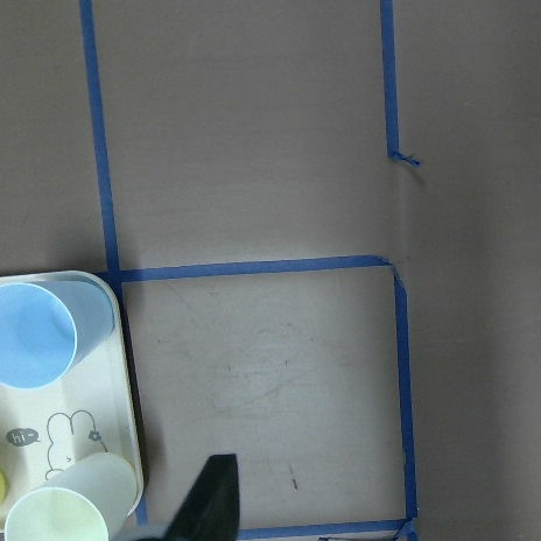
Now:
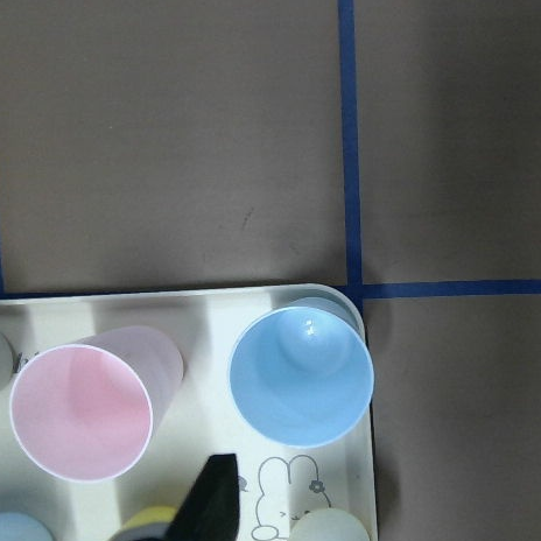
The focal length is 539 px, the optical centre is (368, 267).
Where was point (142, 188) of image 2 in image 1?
out of view
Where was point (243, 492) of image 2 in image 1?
[35, 442]
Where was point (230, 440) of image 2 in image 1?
[19, 401]
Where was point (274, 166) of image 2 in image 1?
[42, 178]
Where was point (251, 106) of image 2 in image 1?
[21, 133]
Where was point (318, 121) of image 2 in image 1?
[74, 142]
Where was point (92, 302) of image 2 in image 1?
out of view
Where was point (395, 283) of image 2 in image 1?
[147, 269]
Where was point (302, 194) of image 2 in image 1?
[65, 199]
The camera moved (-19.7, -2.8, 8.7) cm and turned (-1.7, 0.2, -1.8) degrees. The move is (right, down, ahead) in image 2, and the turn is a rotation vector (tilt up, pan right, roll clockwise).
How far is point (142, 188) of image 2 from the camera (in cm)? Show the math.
In image 1: out of view, so can't triangulate
Depth by eye ≈ 33.4 cm
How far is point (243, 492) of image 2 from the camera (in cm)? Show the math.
In image 1: (35, 442)
Lens distortion: small
Without the rotation = (35, 442) rotated by (1.7, -0.2, 1.8) degrees = (30, 414)
Shift in x = 30 - 243 = -213 px
Pixels from centre = 30 - 368 = -338 px
Depth = (focal length * move right - pixels from centre * move ahead) / shift = (539 * (-19.7) - (-338) * 8.7) / (-213) = (-10618.3 - (-2940.6)) / (-213) = -7677.7 / (-213) = 36.0 cm
